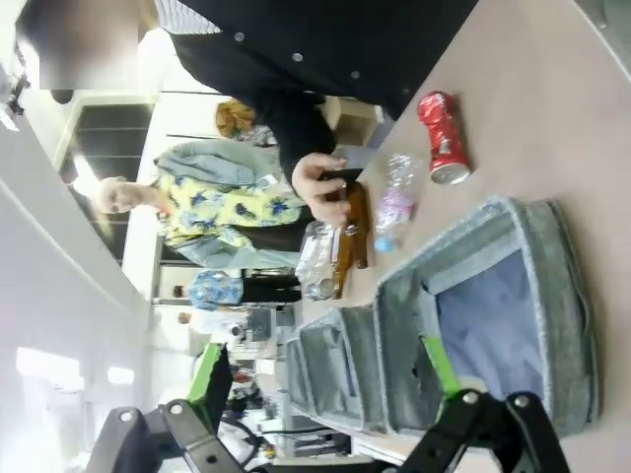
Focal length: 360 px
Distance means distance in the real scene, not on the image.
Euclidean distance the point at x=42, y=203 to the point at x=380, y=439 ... 2.846 meters
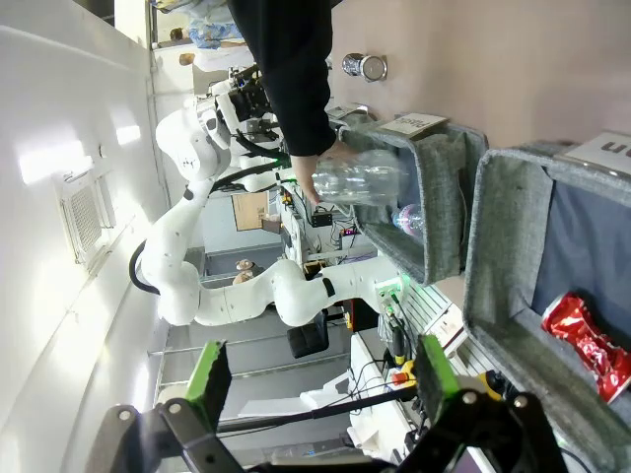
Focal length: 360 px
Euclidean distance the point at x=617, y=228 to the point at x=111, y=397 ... 3.356 meters
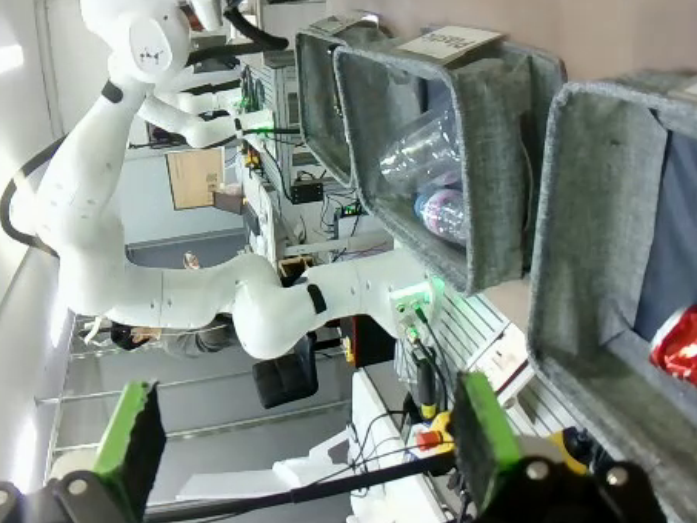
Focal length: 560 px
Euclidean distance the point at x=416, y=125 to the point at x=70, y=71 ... 4.988 meters
